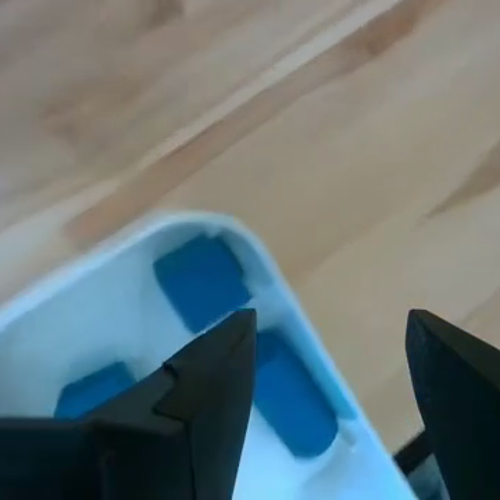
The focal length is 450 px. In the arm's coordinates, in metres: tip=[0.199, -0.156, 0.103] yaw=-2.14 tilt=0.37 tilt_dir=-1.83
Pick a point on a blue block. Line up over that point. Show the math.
Blue block: pixel (200, 270)
Spot straight below the gripper: (235, 240)
Error right in the image ≈ -0.021 m
Error up in the image ≈ -0.006 m
Image right, in the arm's axes = (cos(yaw), sin(yaw)) = (cos(-2.14), sin(-2.14)) = (-0.539, -0.842)
Image up, in the arm's axes = (-sin(yaw), cos(yaw)) = (0.842, -0.539)
Move = error right * image right + error up * image up = -0.021 * (-0.539, -0.842) + (-0.006) * (0.842, -0.539) = (0.006, 0.021) m
Goal = tip + move = (0.199, -0.156) + (0.006, 0.021) = (0.205, -0.135) m
Distance to move = sqrt(0.006^2 + 0.021^2) = 0.022 m
Lined up before moving (within 0.02 m)? 0.022 >= 0.02, so no
